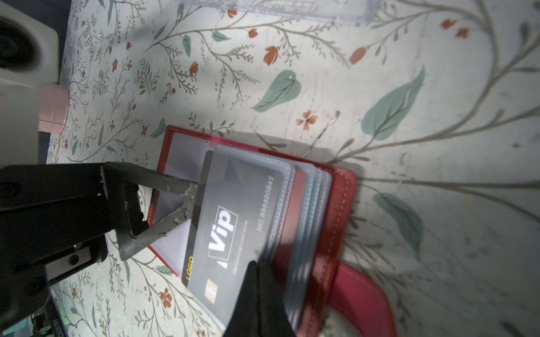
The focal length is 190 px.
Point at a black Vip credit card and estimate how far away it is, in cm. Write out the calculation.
Location: (242, 186)
Edges: (208, 309), (249, 163)
Apparent span = √((249 - 208)² + (309 - 163)²) = 152 px
True span ≈ 8.0 cm
Distance from the camera = focal length · true span / apparent span = 190 · 8.0 / 152 = 10.0 cm
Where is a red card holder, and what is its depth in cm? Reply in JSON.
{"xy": [357, 297], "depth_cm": 8.6}
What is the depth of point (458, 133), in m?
0.074
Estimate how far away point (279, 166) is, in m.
0.093
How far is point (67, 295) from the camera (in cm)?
29.2
